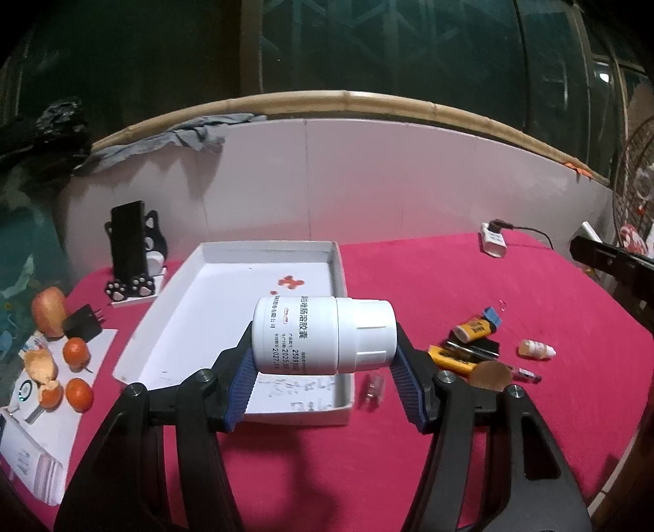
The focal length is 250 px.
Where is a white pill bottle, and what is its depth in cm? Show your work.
Position in the image: (323, 333)
Opposite edges: (251, 334), (397, 337)
Size in the image = sqrt((397 - 251)**2 + (337 - 334)**2) = 146 px
Real size ~ 5.8 cm
Distance from the camera = focal length * real size / size in the image = 250 * 5.8 / 146 = 9.9 cm
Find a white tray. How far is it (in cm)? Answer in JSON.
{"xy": [216, 314], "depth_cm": 32.9}
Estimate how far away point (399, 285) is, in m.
0.39
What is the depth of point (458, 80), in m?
0.56
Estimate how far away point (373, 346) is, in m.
0.09
